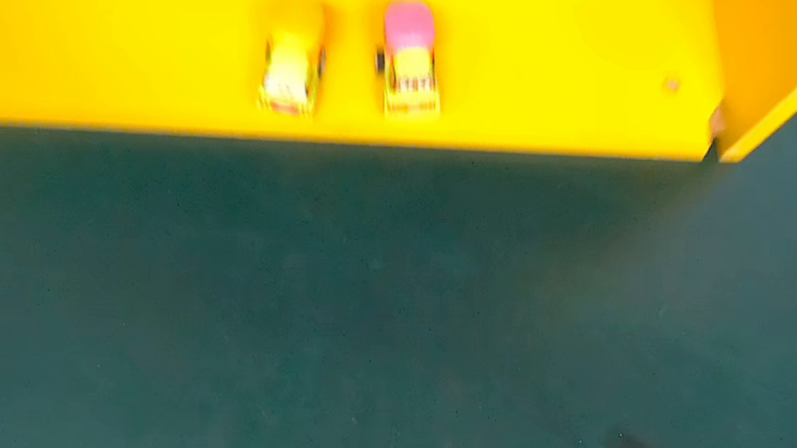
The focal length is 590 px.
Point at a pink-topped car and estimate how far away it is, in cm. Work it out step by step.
Pixel: (407, 29)
Edge pixels: (402, 0), (410, 117)
Apparent size = sqrt((410 - 402)^2 + (117 - 0)^2) = 117 px
Physical size ≈ 5.6 cm
Depth = focal length * physical size / apparent size = 590 * 5.6 / 117 = 28.2 cm
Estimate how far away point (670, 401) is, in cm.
29.6
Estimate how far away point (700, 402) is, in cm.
29.7
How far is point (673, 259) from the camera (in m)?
0.317
